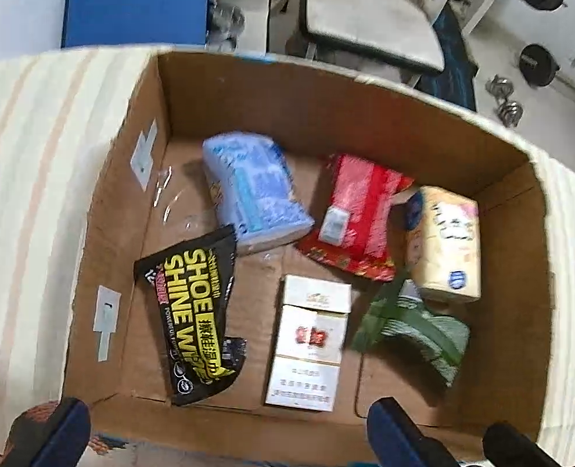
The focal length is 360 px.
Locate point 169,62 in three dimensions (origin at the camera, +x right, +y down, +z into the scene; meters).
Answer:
(-0.081, -0.132, 0.236)

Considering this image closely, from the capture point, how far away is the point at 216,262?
25.5cm

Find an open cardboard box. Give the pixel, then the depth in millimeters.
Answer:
(103, 229), 198 millimeters

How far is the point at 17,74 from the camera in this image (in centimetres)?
32.3

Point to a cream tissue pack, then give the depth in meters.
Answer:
(445, 243), 0.290 meters

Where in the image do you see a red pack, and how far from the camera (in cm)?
(358, 217), 29.9 cm

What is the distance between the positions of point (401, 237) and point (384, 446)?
0.263m

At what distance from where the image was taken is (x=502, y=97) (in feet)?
5.055

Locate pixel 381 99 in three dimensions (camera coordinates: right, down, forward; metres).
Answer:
(0.076, -0.107, 0.262)

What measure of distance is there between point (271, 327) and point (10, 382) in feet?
0.813

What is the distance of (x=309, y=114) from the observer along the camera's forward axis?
288mm

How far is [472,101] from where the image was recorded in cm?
134.4

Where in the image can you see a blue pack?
(254, 191)

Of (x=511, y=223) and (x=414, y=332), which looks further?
(x=511, y=223)

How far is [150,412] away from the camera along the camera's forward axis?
20.9cm

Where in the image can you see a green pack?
(416, 330)

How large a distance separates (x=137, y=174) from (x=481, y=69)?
2058 millimetres

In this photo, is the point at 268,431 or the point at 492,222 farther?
the point at 492,222

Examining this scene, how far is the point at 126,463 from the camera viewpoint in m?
0.233

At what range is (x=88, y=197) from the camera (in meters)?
0.297

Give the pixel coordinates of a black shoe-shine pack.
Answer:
(196, 319)

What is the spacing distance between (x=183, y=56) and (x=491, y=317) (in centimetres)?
34.7
